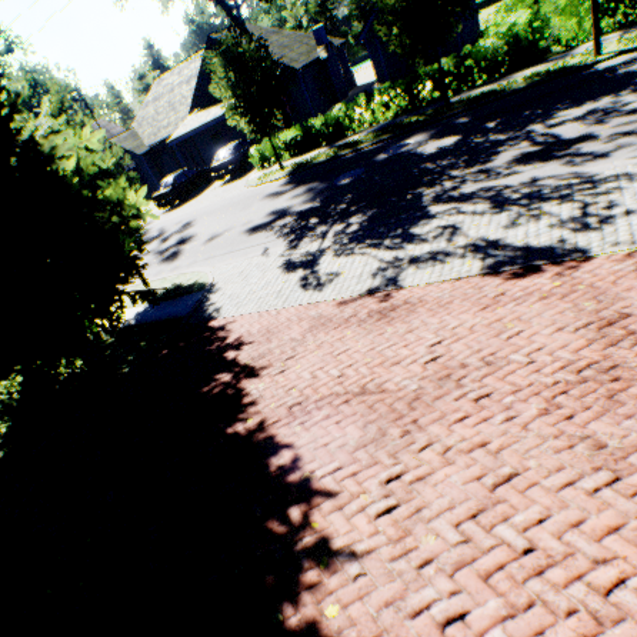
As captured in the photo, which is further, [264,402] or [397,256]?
[397,256]

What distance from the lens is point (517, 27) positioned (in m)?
20.1

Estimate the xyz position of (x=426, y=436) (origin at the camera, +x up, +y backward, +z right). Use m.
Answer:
(-1.32, -5.11, 1.16)

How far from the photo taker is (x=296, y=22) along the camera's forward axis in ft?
235

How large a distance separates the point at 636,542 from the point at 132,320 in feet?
42.8

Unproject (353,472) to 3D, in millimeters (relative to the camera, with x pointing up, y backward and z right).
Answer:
(-1694, -4948, 361)

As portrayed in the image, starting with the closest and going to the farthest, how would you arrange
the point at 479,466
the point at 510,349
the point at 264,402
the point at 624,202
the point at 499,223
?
the point at 479,466 → the point at 510,349 → the point at 264,402 → the point at 624,202 → the point at 499,223

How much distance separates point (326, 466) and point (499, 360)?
8.46 feet

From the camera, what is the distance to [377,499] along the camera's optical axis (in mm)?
4496

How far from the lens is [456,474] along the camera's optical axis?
4485mm

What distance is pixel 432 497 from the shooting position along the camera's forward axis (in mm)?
4318

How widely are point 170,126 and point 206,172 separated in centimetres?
1086

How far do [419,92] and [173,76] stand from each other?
2725 cm

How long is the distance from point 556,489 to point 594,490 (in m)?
0.27

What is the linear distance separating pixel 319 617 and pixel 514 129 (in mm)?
14482

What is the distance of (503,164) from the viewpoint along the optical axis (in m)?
12.3

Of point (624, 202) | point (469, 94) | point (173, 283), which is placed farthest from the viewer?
point (469, 94)

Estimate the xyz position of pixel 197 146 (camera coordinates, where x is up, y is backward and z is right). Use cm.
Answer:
(1414, -3827, -1021)

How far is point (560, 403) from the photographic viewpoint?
4.96 m

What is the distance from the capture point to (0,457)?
8460 millimetres

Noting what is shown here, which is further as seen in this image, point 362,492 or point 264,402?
point 264,402

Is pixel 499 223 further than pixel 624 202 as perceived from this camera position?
Yes

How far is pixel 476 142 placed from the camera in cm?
1484
